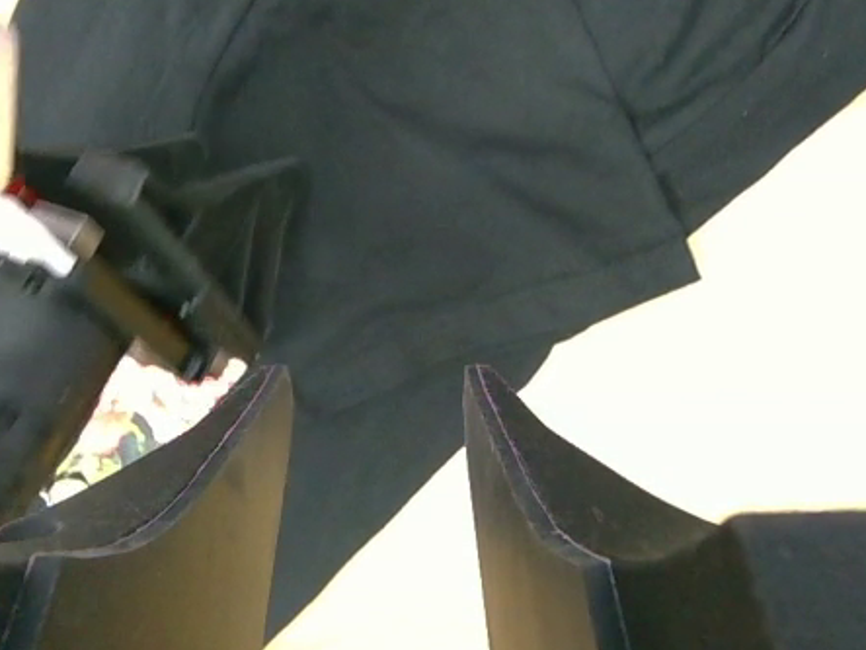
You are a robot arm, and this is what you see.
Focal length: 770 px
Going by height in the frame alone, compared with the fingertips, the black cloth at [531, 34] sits higher.
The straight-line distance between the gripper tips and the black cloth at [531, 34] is 0.197 m.
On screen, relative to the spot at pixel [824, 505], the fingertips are higher.
